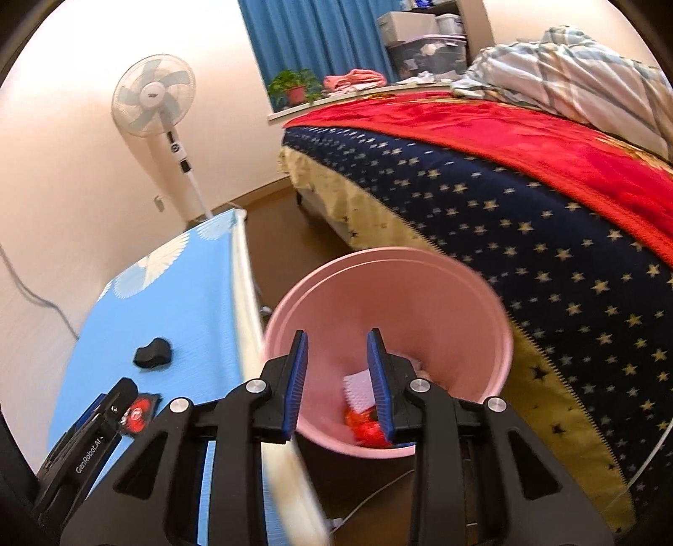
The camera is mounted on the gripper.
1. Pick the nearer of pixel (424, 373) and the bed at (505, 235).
I'd say the bed at (505, 235).
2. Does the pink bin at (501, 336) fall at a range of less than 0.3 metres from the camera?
yep
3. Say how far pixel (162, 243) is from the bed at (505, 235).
It comes to 1.303 metres.
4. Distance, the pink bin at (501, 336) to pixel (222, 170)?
My estimate is 1.608 metres.
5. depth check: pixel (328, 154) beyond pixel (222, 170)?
nope
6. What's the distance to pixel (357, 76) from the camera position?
Pixel (357, 76) sits about 1.354 metres away.
